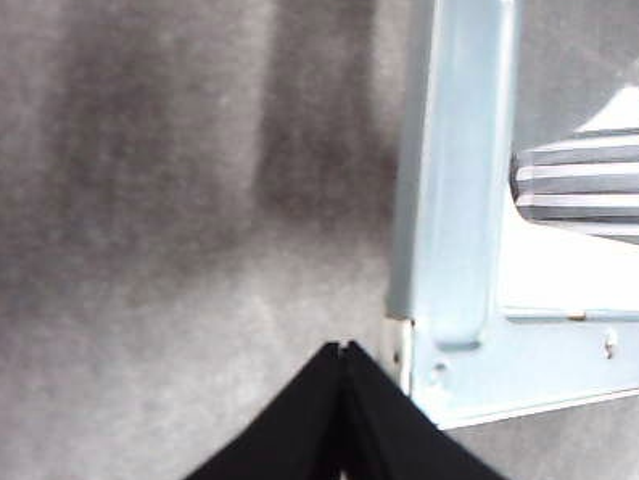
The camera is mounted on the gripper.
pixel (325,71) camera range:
17.5 cm
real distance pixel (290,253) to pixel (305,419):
7.5 cm
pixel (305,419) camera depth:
10.0 cm
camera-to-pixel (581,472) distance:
29.8 cm
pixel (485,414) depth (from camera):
15.5 cm
